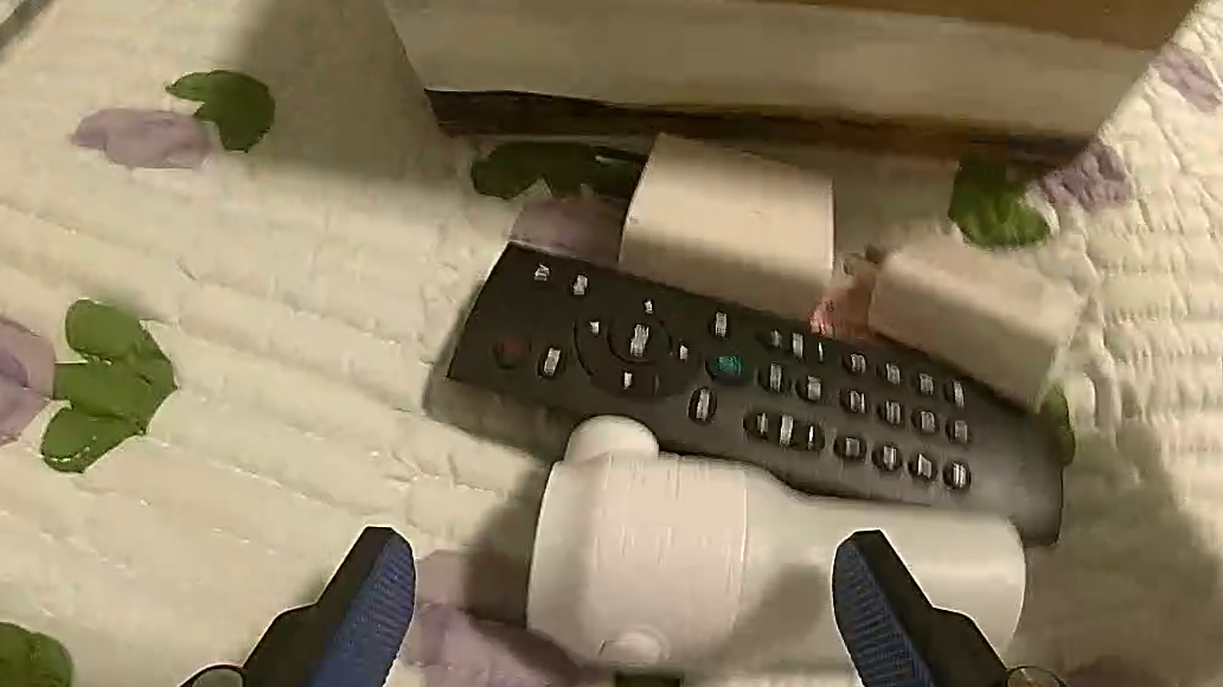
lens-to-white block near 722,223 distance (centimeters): 17.3
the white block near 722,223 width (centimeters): 5.0
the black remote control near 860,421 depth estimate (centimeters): 15.6
